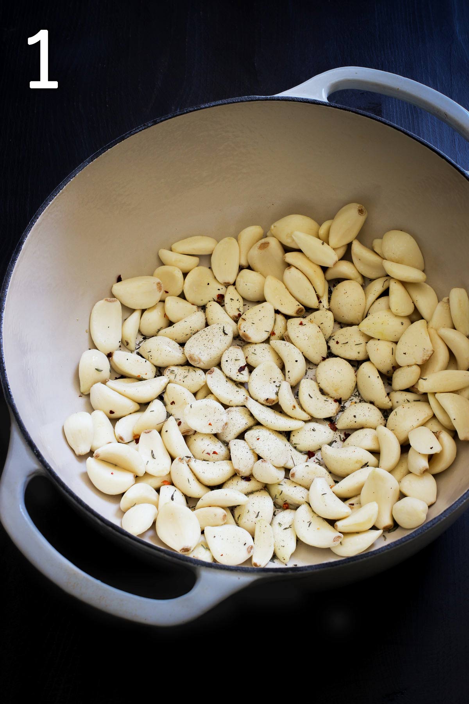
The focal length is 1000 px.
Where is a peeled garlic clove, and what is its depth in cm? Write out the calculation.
Location: (381, 496)
Edges: (377, 467), (386, 529)
Size in the image = sqrt((386 - 377)^2 + (529 - 467)^2) = 63 px
Physical size ≈ 3.1 cm
Distance from the camera = focal length * physical size / size in the image = 1000 * 3.1 / 63 = 49.2 cm
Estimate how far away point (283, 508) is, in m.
0.519
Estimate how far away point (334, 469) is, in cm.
52.2
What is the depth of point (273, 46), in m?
0.659
